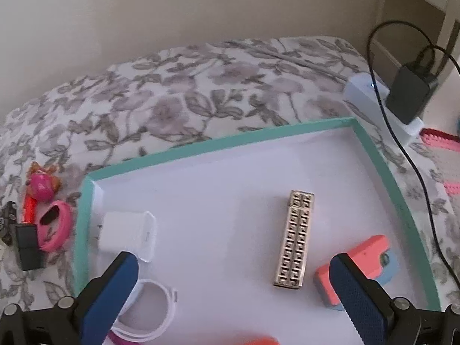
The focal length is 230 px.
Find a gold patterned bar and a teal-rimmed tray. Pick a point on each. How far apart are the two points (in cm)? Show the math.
Gold patterned bar: pixel (295, 244), depth: about 16.6 cm
Teal-rimmed tray: pixel (410, 217), depth: about 15.2 cm
Difference across the image: about 10.7 cm
Depth difference = 16.6 - 15.2 = 1.4 cm
Total distance = sqrt(difference across the image^2 + depth difference^2) = sqrt(10.7^2 + 1.4^2) = 10.8 cm
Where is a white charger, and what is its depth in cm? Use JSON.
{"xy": [125, 231], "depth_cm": 17.1}
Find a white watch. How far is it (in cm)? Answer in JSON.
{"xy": [145, 314], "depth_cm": 16.0}
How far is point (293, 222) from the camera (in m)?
0.174
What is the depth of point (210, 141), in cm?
20.7
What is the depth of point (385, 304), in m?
0.061
